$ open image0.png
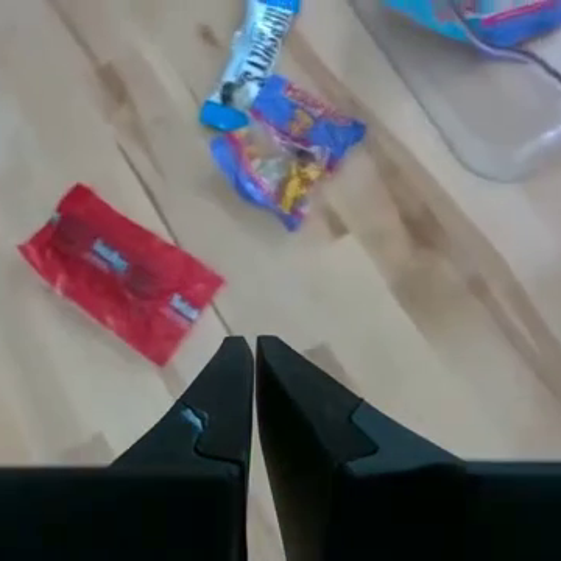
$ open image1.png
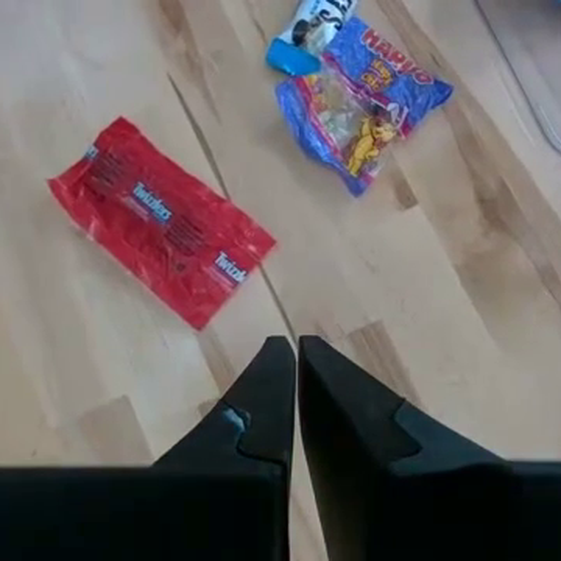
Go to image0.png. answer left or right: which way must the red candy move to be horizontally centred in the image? Right.
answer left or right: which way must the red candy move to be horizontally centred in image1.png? Right.
